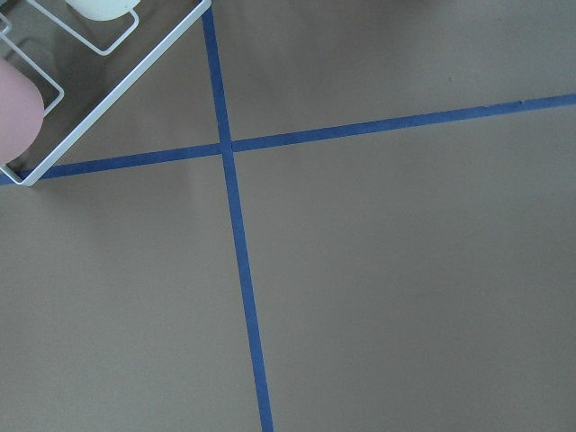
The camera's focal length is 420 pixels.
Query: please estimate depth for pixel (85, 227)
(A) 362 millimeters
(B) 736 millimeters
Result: (A)
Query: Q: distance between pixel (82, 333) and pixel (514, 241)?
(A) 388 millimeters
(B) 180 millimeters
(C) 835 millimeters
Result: (A)
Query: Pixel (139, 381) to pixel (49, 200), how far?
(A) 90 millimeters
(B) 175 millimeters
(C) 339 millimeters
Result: (B)
